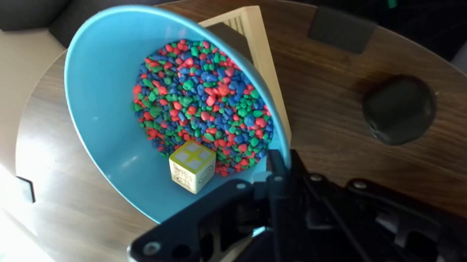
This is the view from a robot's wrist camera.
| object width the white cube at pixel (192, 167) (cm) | 4.1 |
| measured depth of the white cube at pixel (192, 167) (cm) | 21.2 |
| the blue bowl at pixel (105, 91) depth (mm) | 210 |
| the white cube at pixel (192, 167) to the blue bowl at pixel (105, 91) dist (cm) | 9.1 |
